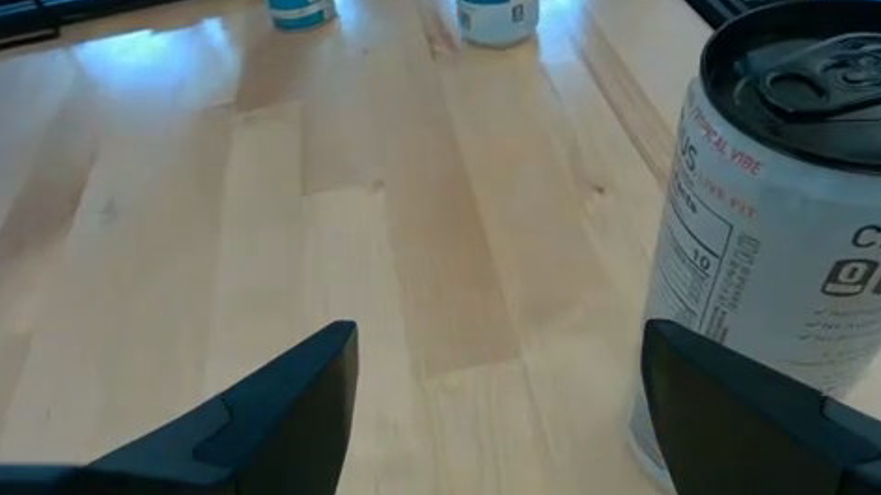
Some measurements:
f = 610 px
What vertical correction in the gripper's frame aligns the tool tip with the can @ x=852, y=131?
Up 37 millimeters
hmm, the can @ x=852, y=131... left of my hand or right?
Right
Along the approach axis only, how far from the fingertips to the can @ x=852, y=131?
About 8 millimeters
